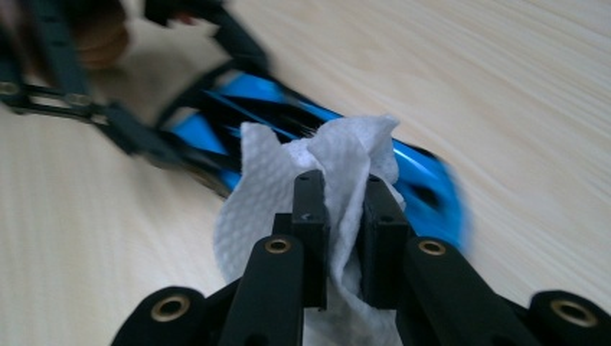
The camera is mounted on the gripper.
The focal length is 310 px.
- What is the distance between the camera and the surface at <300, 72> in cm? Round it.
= 21
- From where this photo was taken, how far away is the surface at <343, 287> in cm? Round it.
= 8
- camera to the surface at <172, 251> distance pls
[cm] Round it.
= 15
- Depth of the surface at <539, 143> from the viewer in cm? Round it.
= 16
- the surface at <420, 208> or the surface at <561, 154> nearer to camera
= surface at <420, 208>
